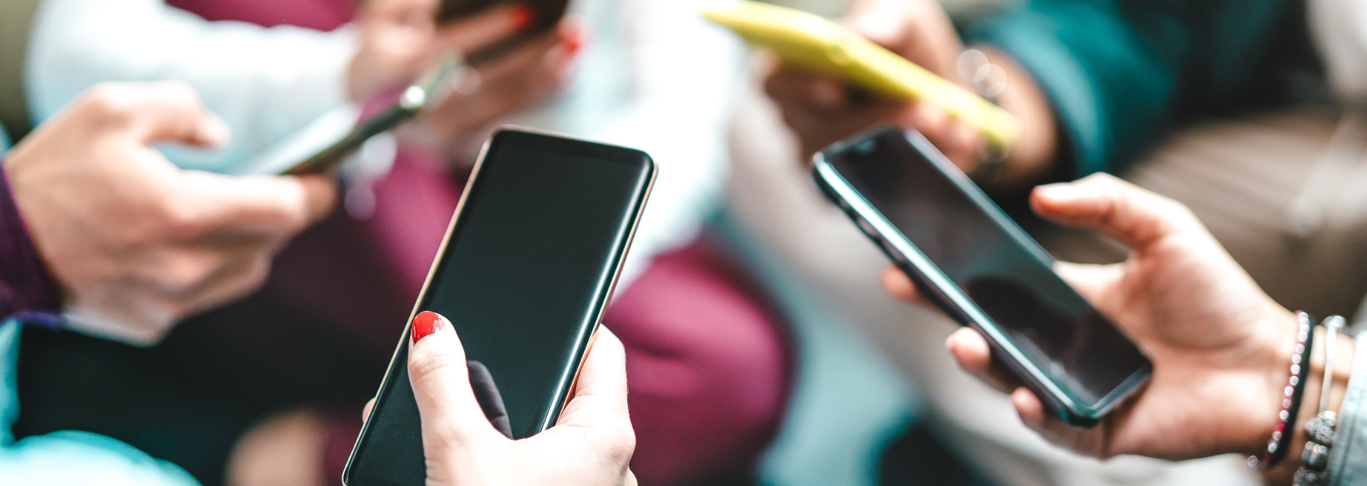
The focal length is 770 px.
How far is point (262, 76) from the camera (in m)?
0.33
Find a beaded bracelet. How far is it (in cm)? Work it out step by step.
Location: (1289, 398)
Edge pixels: (1269, 467), (1308, 314)
Apparent size = √((1308 - 1269)² + (467 - 314)²) = 158 px
True size ≈ 5.1 cm
Depth = focal length · true size / apparent size = 770 · 5.1 / 158 = 24.9 cm
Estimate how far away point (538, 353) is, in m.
0.18
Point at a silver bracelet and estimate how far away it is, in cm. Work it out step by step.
Location: (991, 93)
Edge pixels: (980, 51), (994, 178)
Apparent size = √((994 - 980)² + (178 - 51)²) = 128 px
True size ≈ 6.8 cm
Depth = focal length · true size / apparent size = 770 · 6.8 / 128 = 40.9 cm
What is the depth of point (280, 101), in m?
0.33
